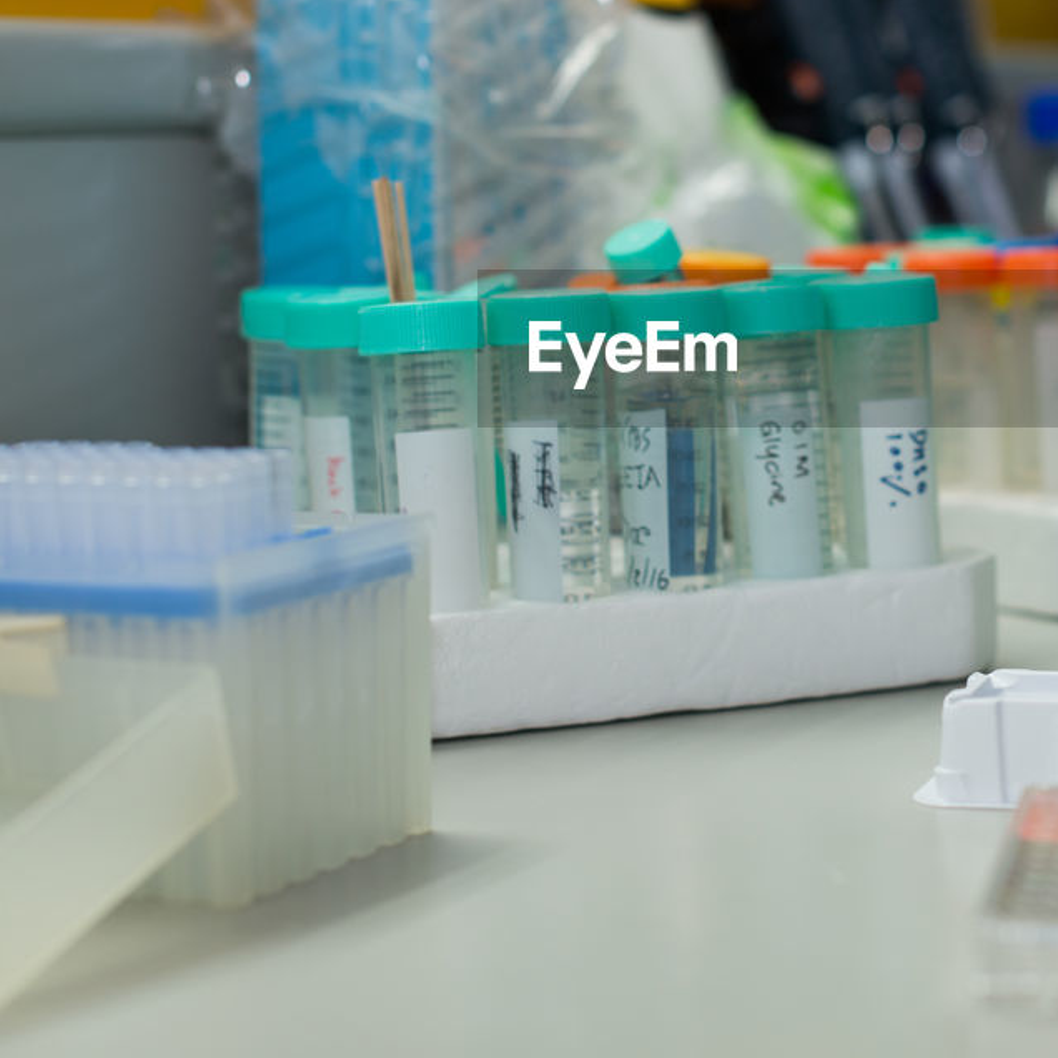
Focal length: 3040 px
Input: Identify whichever of the pipette tip box at (x=170, y=603) and the green capped test tube at (x=433, y=436) lies farther from the camera.
Options: the green capped test tube | the pipette tip box
Output: the green capped test tube
Input: Kindly provide the distance between the pipette tip box at (x=170, y=603) and the green capped test tube at (x=433, y=436).
Options: 1.4 cm | 14.5 cm | 3.0 cm | 6.6 cm
Output: 14.5 cm
